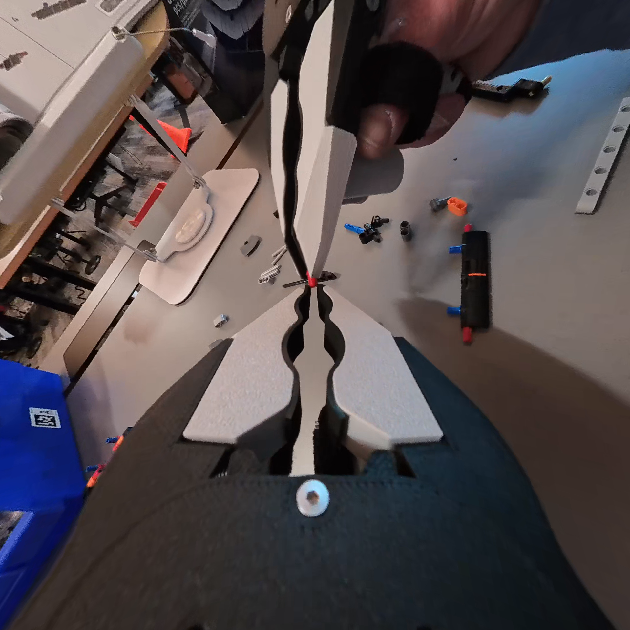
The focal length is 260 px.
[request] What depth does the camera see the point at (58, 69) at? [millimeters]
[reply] Roughly 242 mm from the viewpoint.
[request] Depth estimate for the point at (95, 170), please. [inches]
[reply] 51.6 in, roughly.
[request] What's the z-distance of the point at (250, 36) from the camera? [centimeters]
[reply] Depth: 44.3 cm.
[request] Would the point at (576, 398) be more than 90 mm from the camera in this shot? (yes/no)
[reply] yes
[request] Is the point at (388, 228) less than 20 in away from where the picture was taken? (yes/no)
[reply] yes
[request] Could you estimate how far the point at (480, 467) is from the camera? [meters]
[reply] 0.058 m or so.
